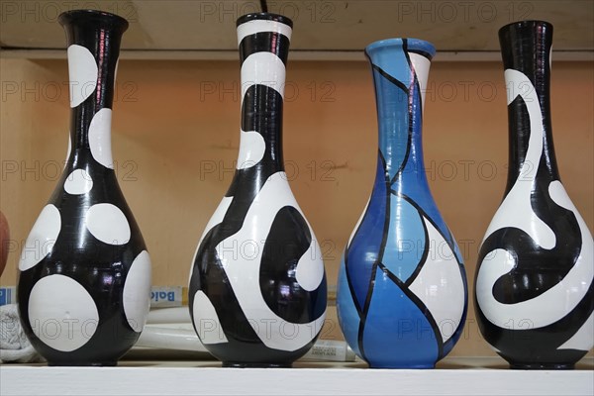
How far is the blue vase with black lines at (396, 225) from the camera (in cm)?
63.3
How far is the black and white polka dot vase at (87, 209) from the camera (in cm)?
63.5
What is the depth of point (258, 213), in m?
0.627
